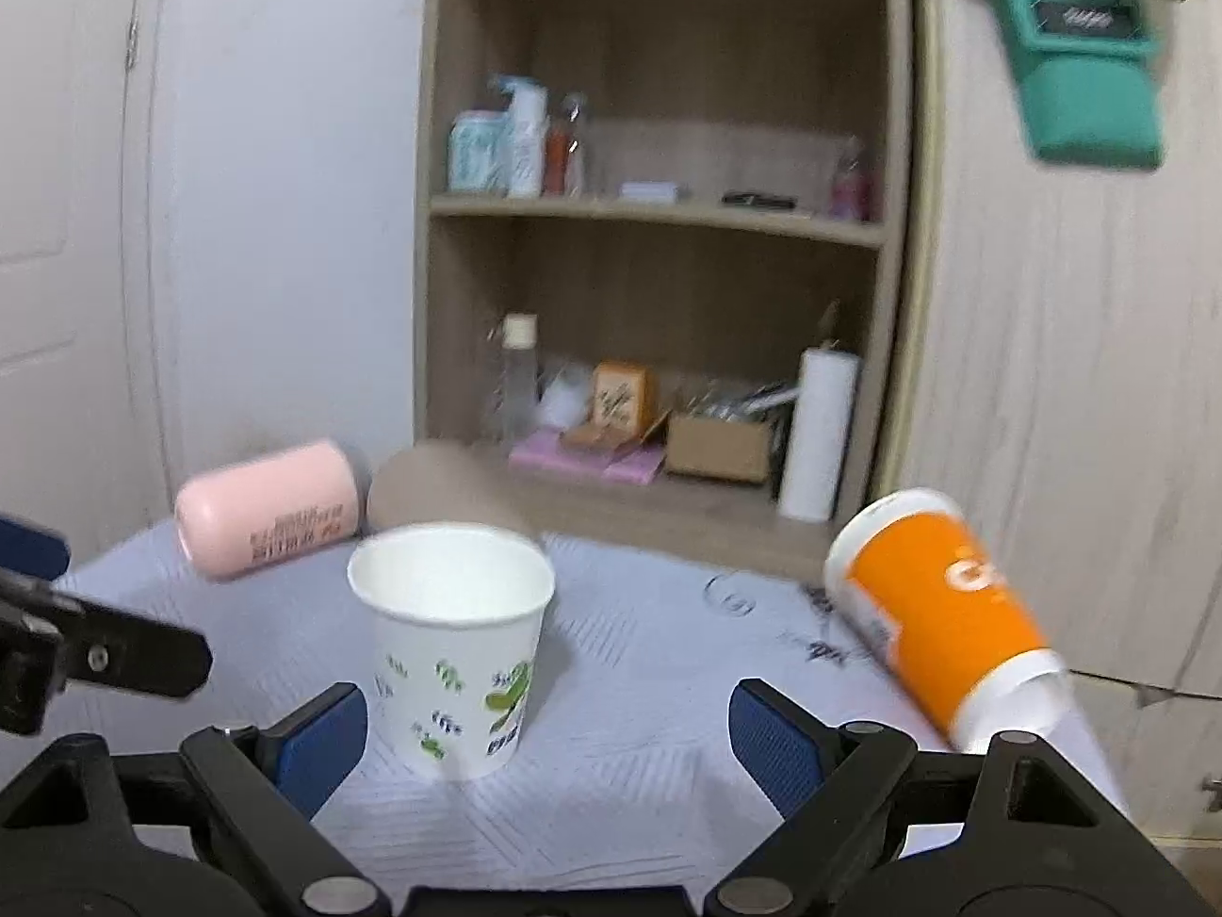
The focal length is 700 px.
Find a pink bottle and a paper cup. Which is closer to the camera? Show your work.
Pink bottle: at (289, 504), depth ≈ 38.1 cm
Paper cup: at (457, 597), depth ≈ 27.1 cm
Comparison: 27.1 < 38.1
Answer: paper cup
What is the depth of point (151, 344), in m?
1.29
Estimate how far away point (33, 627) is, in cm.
9.0
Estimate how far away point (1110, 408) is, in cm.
44.7
